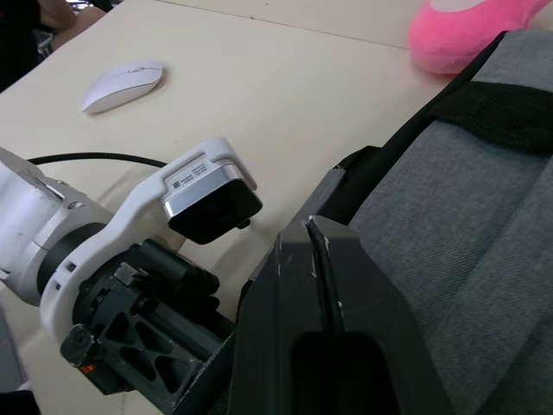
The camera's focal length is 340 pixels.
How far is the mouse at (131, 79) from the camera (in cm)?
41.4
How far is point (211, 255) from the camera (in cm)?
23.7
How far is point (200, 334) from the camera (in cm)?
12.2
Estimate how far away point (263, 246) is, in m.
0.227
